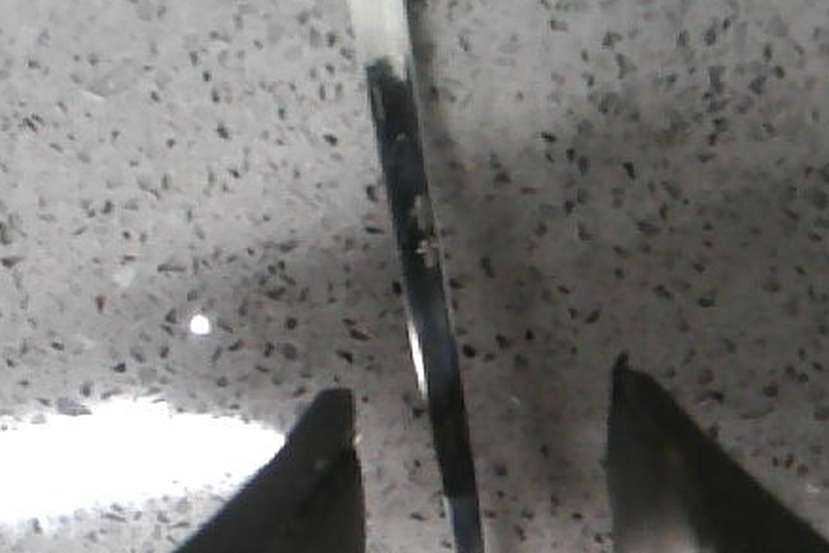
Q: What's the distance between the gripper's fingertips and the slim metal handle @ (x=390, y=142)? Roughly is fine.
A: roughly 0.05 m
